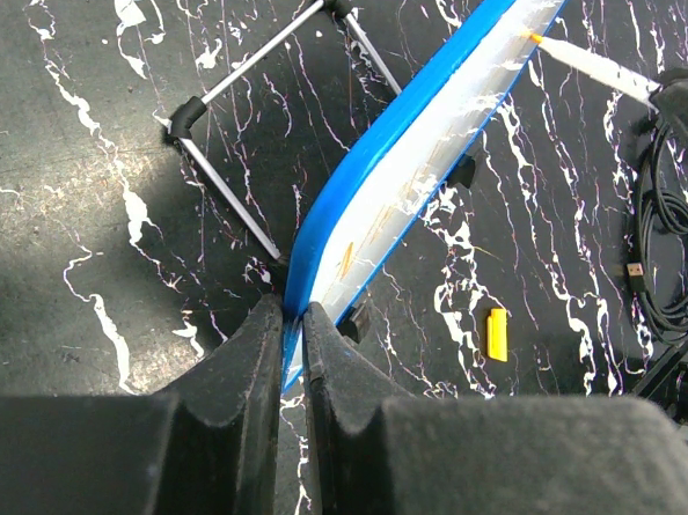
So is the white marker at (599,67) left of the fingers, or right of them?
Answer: Right.
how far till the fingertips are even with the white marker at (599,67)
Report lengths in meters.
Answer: About 0.134 m.
